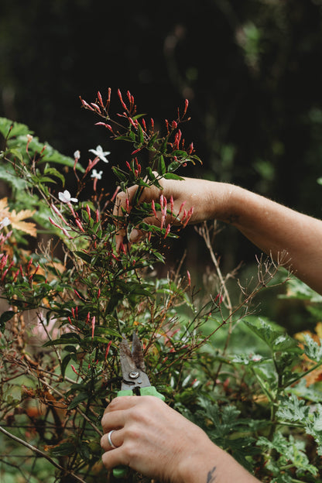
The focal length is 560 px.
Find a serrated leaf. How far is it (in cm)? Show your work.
Position in the image: (292, 409)
Edge pixels: (279, 406), (309, 411)
Size in the image = √((309 − 279)² + (411 − 406)²) = 30 px
Real size ≈ 4.0 cm
Distance from the camera = focal length × real size / size in the image = 560 × 4.0 / 30 = 74.7 cm
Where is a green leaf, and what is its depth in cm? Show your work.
Position in the image: (270, 333)
Edge pixels: (245, 318), (295, 347)
Size in the image = √((295 − 245)² + (347 − 318)²) = 58 px
Real size ≈ 8.3 cm
Distance from the camera = focal length × real size / size in the image = 560 × 8.3 / 58 = 80.1 cm
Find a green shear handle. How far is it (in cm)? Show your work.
Position in the image: (143, 392)
Edge pixels: (117, 479), (146, 386)
Size in the image = √((146 − 117)² + (479 − 386)²) = 97 px
Real size ≈ 11.0 cm
Distance from the camera = focal length × real size / size in the image = 560 × 11.0 / 97 = 63.5 cm
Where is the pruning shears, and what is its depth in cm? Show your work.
Position in the image: (133, 378)
Edge pixels: (124, 476), (136, 333)
Size in the image = √((136 − 124)² + (476 − 333)²) = 144 px
Real size ≈ 17.5 cm
Distance from the camera = focal length × real size / size in the image = 560 × 17.5 / 144 = 68.1 cm
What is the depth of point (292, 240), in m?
0.908
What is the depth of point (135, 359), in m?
0.696
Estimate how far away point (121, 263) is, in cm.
68.0
